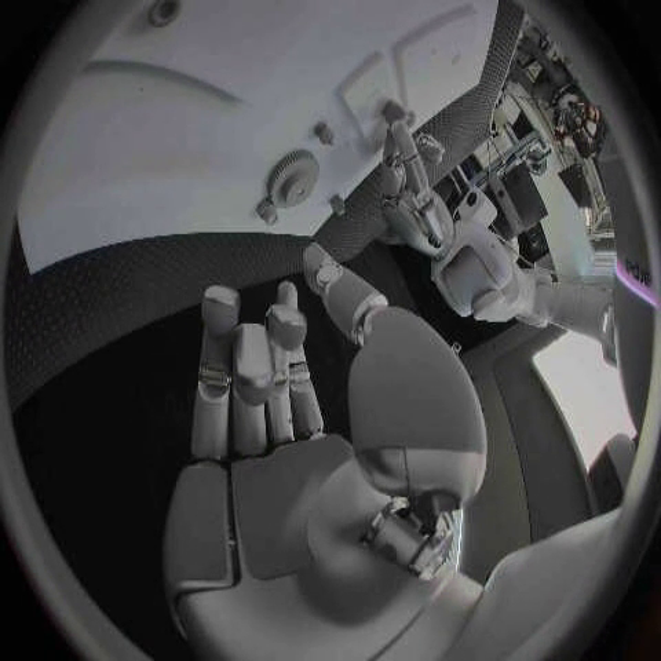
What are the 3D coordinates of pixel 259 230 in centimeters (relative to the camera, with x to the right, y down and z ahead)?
(-8.5, -10.2, 21.8)

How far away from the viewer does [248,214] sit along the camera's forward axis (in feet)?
0.590

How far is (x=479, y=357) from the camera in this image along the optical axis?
233.3 centimetres

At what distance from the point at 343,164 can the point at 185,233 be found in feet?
0.647

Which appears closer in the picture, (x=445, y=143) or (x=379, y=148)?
(x=379, y=148)

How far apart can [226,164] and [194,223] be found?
2.16 inches

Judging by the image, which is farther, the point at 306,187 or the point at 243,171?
the point at 306,187

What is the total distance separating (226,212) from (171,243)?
0.060 m

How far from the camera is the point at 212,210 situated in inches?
5.52

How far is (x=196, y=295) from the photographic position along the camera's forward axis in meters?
0.231

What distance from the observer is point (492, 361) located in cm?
211.2

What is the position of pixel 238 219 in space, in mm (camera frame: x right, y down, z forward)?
(-94, -95, 176)

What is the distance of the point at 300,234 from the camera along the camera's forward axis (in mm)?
306

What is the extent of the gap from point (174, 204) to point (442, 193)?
160.9cm

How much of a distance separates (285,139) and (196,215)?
0.096 m

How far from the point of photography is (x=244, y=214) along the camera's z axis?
175mm

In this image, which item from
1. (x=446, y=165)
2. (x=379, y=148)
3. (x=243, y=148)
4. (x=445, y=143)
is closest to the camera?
(x=243, y=148)

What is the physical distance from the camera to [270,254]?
298mm

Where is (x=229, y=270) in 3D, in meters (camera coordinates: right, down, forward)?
(-0.142, -0.070, 0.249)

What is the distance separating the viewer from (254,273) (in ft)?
1.026

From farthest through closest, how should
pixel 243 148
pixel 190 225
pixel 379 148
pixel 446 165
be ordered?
1. pixel 446 165
2. pixel 379 148
3. pixel 190 225
4. pixel 243 148

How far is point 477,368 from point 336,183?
3238 mm

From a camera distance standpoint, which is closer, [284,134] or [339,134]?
[284,134]
